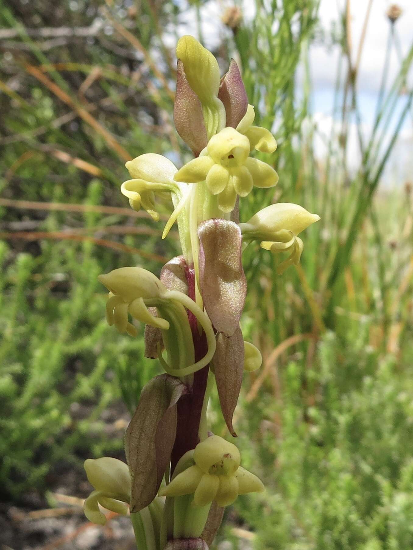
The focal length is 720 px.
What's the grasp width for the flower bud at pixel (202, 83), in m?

Close to 0.007 metres.

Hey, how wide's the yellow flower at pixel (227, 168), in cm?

Around 1.4 centimetres, I'd say.

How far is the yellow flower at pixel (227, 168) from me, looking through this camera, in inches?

The depth is 4.3 inches.

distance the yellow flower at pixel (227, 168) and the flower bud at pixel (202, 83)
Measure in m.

roughly 0.017 metres

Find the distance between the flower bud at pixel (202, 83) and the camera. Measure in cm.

Maybe 11.5 centimetres.

